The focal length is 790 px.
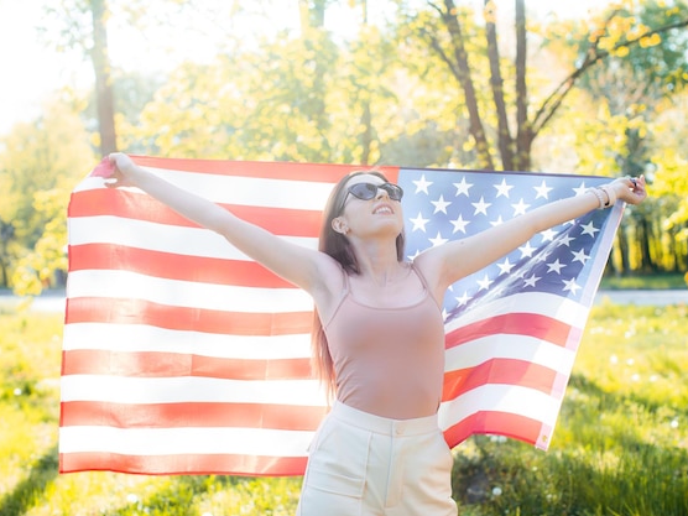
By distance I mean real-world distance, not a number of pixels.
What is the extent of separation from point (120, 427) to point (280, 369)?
2.73 ft

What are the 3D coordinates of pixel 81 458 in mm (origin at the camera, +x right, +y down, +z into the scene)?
(-1282, 978, 3900)

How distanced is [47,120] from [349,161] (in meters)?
32.9

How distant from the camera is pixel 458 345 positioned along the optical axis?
4.09 metres

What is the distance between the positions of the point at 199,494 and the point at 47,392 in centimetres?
457

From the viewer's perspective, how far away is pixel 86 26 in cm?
814

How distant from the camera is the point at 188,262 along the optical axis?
4.08 metres

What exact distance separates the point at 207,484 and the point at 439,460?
9.94 feet

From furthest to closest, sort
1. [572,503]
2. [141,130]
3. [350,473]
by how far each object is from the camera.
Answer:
1. [141,130]
2. [572,503]
3. [350,473]

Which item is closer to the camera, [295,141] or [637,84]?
[295,141]

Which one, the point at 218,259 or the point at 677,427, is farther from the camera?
the point at 677,427

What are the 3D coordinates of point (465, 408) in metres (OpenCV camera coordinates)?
(0.63, 0.78, 4.10)

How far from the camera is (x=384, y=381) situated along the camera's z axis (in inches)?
112

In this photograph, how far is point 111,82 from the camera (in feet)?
31.4

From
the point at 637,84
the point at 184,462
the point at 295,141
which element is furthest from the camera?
the point at 637,84

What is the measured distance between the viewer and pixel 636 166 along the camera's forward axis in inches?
1360

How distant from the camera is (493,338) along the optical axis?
413 cm

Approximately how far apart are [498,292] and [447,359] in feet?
1.51

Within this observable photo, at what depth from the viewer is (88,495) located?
533cm

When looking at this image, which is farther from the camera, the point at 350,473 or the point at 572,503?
the point at 572,503

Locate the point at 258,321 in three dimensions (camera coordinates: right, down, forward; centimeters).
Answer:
(-44, 33, 411)

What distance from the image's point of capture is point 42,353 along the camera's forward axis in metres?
11.8

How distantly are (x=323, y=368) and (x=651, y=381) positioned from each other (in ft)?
19.9
